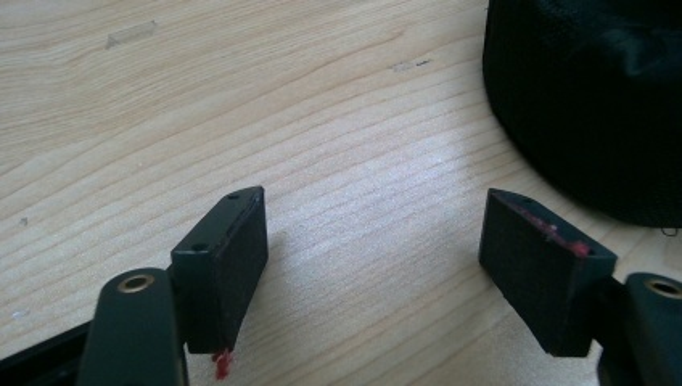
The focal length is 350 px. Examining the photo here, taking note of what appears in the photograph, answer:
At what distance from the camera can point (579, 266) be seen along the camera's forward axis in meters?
0.071

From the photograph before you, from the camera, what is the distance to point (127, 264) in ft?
0.410

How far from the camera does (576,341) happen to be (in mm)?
76

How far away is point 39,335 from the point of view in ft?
0.366

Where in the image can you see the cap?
[587,97]

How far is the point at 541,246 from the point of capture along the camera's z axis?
0.083 m

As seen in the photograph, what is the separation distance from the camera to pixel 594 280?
7.2 centimetres

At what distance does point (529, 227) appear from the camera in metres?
0.087

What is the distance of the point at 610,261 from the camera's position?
0.234ft
